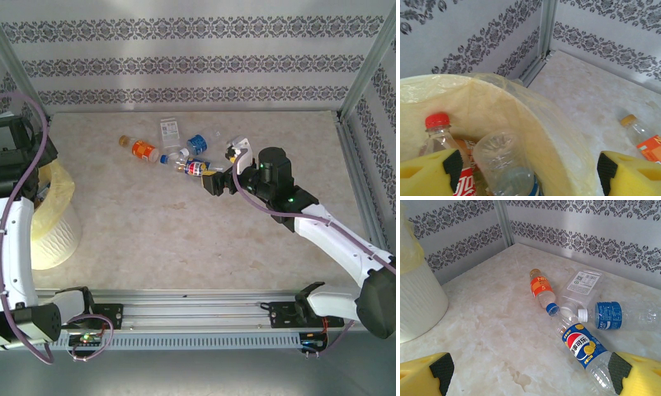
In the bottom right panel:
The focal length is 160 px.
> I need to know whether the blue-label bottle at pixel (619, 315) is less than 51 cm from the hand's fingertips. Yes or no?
yes
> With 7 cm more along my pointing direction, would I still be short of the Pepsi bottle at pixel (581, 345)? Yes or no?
yes
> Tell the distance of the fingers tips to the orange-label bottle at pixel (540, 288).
14 in
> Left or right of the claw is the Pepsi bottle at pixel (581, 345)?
right
